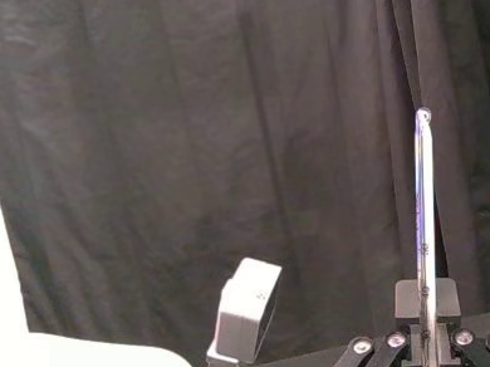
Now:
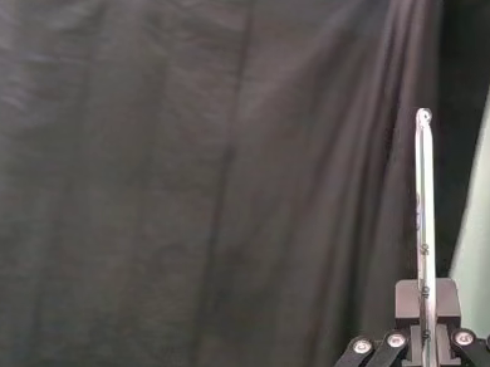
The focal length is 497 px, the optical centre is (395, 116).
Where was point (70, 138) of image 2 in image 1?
[88, 56]
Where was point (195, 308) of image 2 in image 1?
[268, 178]
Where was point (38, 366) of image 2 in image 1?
[153, 263]
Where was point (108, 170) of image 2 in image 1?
[136, 75]
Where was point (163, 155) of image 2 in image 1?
[181, 43]
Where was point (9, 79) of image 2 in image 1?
[6, 18]
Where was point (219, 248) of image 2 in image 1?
[269, 116]
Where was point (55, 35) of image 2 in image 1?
out of view
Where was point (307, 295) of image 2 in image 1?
[370, 134]
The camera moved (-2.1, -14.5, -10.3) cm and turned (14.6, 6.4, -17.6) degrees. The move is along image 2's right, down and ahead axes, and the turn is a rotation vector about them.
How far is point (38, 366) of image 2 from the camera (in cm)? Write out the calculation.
Same point in image 1: (153, 263)
Lens distortion: small
Corrected for the turn = (153, 263) rotated by (-14.6, -6.4, 17.6) degrees = (-10, 321)
Shift in x = -10 − 38 = -48 px
Pixels from centre = -10 − 395 = -405 px
Depth = (focal length × move right − pixels from centre × move ahead) ÷ shift = (497 × (-2.1) − (-405) × (-10.3)) ÷ (-48) = (-1043.7 − 4171.5) ÷ (-48) = -5215.2 ÷ (-48) = 108.6 cm
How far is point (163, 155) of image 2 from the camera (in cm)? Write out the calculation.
Same point in image 1: (181, 43)
Lens distortion: small
Corrected for the turn = (181, 43) rotated by (-14.6, -6.4, 17.6) degrees = (132, 96)
Shift in y = 96 − 155 = -59 px
Pixels from centre = 96 − 116 = -20 px
Depth = (focal length × move down − pixels from centre × move ahead) ÷ shift = (497 × (-14.5) − (-20) × (-10.3)) ÷ (-59) = (-7206.5 − 206) ÷ (-59) = -7412.5 ÷ (-59) = 125.6 cm
